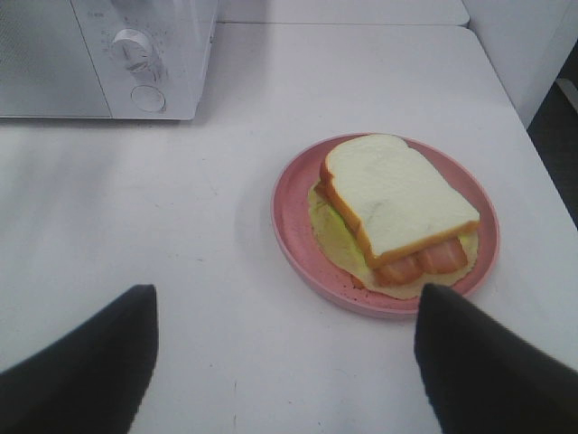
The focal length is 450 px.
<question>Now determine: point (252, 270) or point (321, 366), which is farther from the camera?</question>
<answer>point (252, 270)</answer>
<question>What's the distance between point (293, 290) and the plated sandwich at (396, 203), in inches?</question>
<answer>~4.7 in</answer>
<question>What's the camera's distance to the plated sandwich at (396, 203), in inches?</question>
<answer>~15.6 in</answer>
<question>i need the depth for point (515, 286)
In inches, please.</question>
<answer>~16.0 in</answer>
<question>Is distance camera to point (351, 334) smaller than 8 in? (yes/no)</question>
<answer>no</answer>
